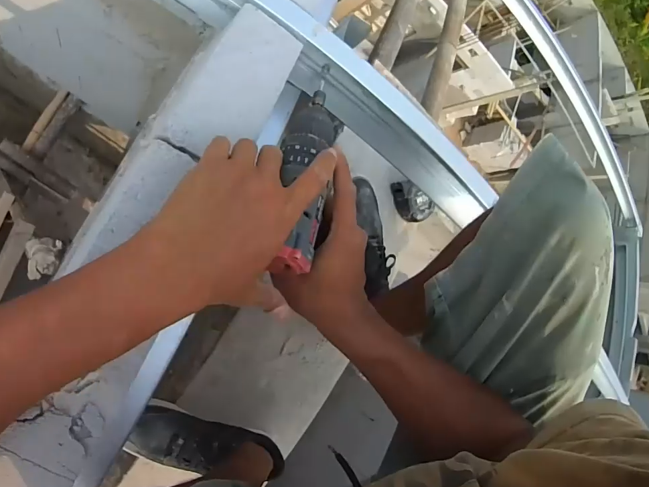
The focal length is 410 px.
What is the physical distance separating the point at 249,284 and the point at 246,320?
0.386m

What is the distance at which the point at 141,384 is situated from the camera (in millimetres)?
316

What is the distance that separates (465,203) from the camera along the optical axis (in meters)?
0.623

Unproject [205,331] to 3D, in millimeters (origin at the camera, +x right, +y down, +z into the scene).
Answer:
(-185, 147, 640)

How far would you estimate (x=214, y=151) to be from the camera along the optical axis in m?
0.273

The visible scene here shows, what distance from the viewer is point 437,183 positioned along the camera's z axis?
0.589m

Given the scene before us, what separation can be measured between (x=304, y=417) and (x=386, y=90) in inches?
22.04

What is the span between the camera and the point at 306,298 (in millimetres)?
347

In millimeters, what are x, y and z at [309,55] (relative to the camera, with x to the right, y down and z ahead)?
(-10, -219, 452)

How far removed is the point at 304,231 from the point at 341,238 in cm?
3.7

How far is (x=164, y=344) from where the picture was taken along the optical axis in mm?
336

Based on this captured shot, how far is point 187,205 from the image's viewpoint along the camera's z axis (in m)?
0.225

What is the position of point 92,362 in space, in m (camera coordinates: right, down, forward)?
(-0.112, 0.066, 0.181)

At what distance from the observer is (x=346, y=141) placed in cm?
70.5

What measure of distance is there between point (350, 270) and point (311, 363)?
0.408 meters

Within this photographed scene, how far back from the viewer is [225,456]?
1.706ft
